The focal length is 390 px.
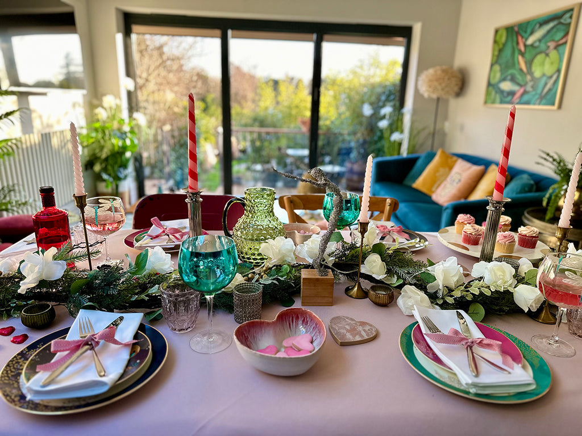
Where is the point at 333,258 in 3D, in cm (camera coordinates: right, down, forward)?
(11, 11, 104)

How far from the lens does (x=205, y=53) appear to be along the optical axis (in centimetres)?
443

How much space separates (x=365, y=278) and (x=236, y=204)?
0.79m

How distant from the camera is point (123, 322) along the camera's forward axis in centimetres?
79

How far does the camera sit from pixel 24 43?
9.46ft

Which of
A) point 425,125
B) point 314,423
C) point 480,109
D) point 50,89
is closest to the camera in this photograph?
point 314,423

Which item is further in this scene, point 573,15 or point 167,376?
point 573,15

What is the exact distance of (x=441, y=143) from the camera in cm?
473

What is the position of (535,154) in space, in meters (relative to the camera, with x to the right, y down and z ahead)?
(1.95, -0.51, 3.14)

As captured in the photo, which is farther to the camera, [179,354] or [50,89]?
[50,89]

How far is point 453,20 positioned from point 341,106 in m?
1.51

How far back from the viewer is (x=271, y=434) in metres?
0.60

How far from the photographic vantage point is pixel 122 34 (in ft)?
14.0

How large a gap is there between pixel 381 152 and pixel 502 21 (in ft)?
5.89

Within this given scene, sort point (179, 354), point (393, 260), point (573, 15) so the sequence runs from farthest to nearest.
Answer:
point (573, 15) → point (393, 260) → point (179, 354)

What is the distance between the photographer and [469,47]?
4.15 m

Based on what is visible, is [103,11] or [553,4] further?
[103,11]

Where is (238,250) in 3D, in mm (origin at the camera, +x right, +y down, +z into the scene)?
(-146, 89, 1090)

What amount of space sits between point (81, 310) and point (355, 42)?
4.50 m

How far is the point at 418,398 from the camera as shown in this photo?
66 centimetres

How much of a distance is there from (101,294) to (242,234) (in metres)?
0.38

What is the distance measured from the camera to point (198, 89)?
451cm

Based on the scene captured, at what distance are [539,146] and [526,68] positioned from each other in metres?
0.67
